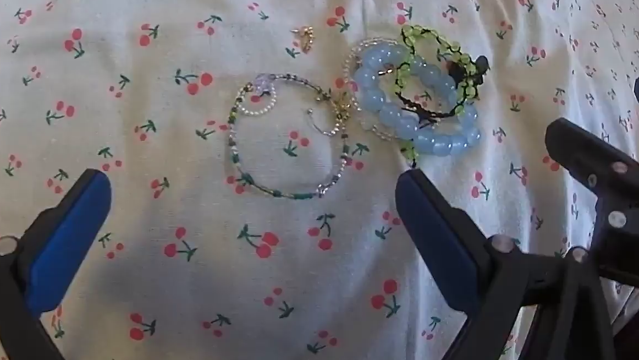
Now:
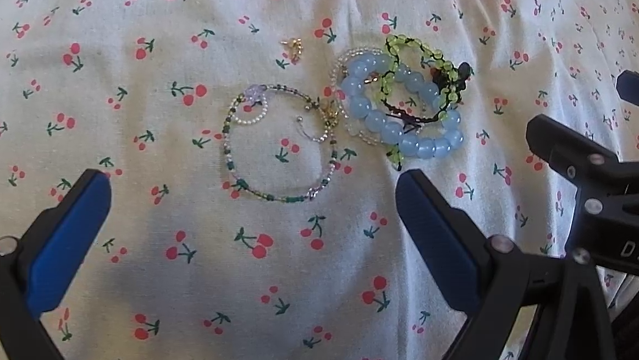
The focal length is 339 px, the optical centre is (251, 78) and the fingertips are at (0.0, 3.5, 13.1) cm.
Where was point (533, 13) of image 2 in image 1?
[551, 8]
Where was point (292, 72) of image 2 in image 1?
[303, 62]
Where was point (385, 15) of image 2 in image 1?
[400, 5]
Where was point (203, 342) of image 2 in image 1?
[202, 344]
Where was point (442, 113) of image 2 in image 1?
[459, 108]
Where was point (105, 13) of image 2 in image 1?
out of view
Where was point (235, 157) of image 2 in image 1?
[240, 149]
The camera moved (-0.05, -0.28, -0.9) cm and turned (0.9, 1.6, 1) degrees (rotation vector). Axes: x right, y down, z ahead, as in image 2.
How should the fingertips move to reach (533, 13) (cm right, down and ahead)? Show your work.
In image 1: (551, 8)
Lens distortion: too large to triangulate
Depth ~ 20.2 cm
Right of the camera ~ 23.2 cm
Down from the camera ~ -5.3 cm
Offset = (right, down, depth) - fingertips = (23.2, -5.3, 20.2) - (0.0, 3.5, 13.1) = (23.2, -8.8, 7.1) cm
Would the fingertips close on that exact spot? no
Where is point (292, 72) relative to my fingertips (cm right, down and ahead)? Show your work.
In image 1: (303, 62)
Lens distortion: small
Corrected for the turn = (303, 62) rotated by (-0.9, -1.6, -1) degrees = (293, 67)
Parallax in y = 67 - 72 = -5 px, too small to triangulate
Depth ~ 18.5 cm
Right of the camera = (x - centre x) * depth / focal length = (292 - 251) * 18.5 / 339 = 2.2 cm
Down from the camera = (y - centre y) * depth / focal length = (72 - 78) * 18.5 / 339 = -0.3 cm
Offset = (right, down, depth) - fingertips = (2.2, -0.3, 18.5) - (0.0, 3.5, 13.1) = (2.2, -3.8, 5.4) cm
Would the fingertips close on that exact spot? no
